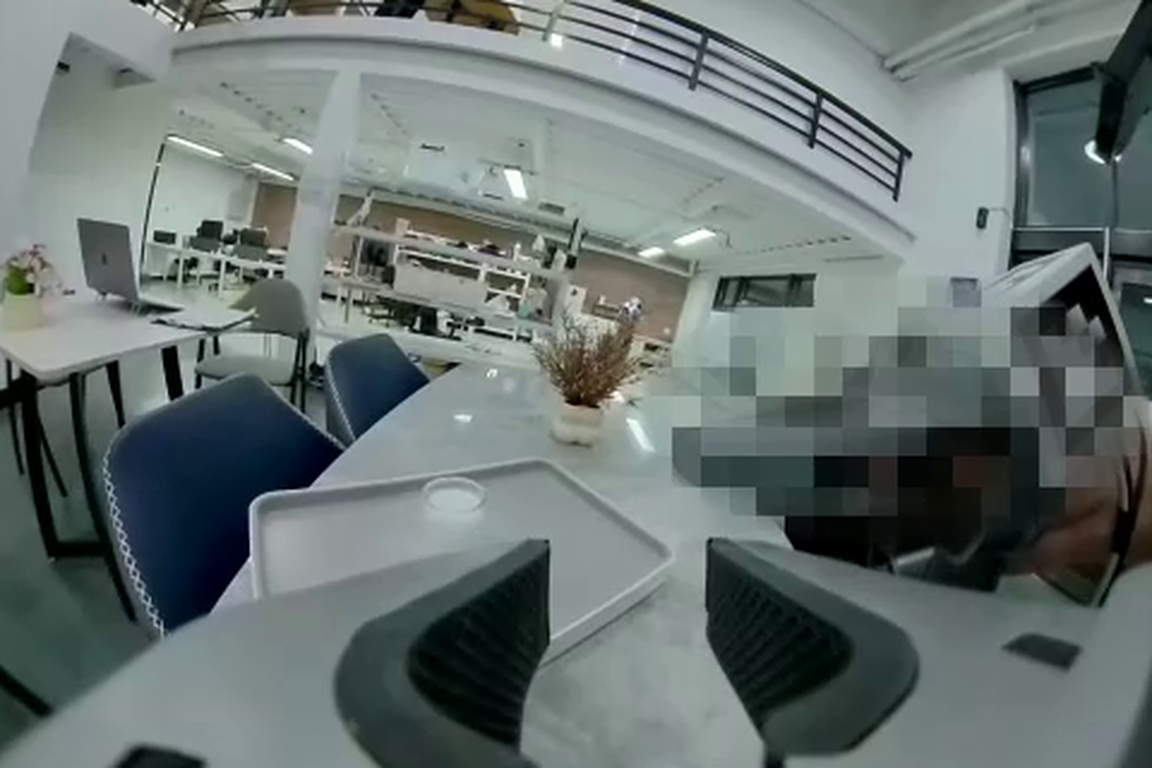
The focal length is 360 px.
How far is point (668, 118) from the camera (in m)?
2.50
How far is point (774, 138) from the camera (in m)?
2.65
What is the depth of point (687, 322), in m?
6.13
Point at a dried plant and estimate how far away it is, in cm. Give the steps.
Pixel: (584, 361)
Endpoints: (538, 364), (630, 364)
Size in pixels = 630 - 538 = 92 px
Physical size ~ 16.8 cm
Distance from the camera = focal length * physical size / size in pixels = 360 * 16.8 / 92 = 65.7 cm
